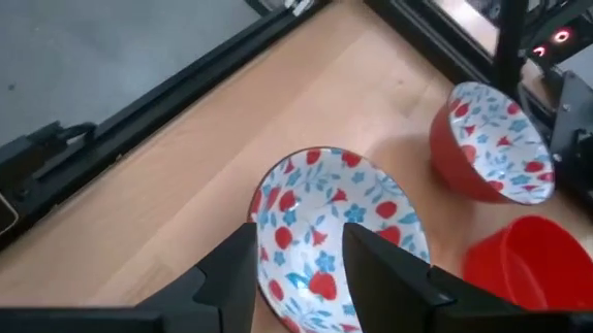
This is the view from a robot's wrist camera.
Prompt: If this photo were printed on thin paper and viewed from the back against a light, which side would the patterned bowl at (490,153) be on, right or left?
Response: Left

Prompt: Stitching this image onto the right end of a panorama, would the plain red bowl at (529,264) sit nearer the stitch line than the far edge?
Response: No

